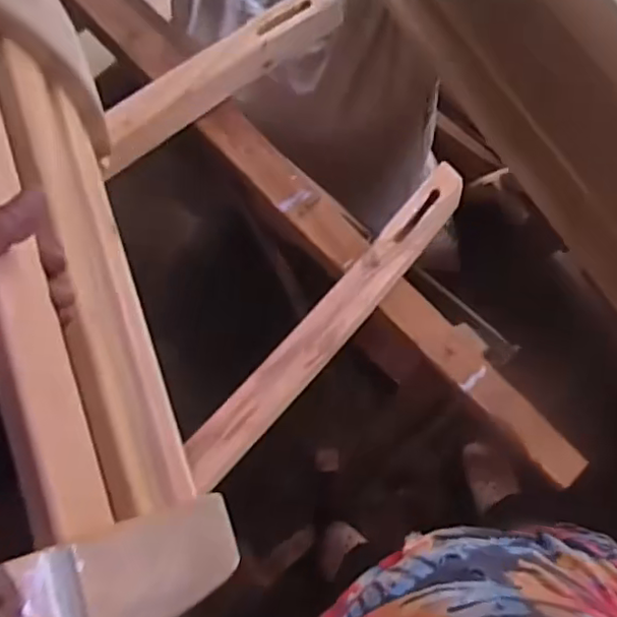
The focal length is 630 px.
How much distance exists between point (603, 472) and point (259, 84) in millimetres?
985

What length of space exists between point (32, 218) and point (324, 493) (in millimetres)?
1171

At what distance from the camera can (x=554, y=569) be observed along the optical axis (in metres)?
0.530

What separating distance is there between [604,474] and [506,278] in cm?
45.4

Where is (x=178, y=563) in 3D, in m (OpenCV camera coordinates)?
(-0.077, 0.160, 0.405)

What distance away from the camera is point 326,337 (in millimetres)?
656

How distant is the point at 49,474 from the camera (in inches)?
14.70

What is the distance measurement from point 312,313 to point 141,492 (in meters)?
0.275

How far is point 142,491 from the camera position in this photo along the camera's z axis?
0.437 meters

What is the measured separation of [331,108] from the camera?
90.4cm

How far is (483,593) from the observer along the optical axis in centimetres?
42.8

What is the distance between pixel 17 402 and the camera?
1.262ft

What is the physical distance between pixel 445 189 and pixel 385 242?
0.300 ft

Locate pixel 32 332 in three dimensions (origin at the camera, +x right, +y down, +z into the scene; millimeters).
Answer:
(-158, 15, 401)

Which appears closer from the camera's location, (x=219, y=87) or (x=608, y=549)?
(x=608, y=549)

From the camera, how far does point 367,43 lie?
0.867m

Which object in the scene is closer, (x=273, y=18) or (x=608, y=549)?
(x=608, y=549)

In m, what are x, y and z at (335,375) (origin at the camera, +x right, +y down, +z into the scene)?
(0.073, 0.154, 1.424)

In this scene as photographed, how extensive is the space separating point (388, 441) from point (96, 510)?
1105 mm

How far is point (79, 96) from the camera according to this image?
0.613 metres
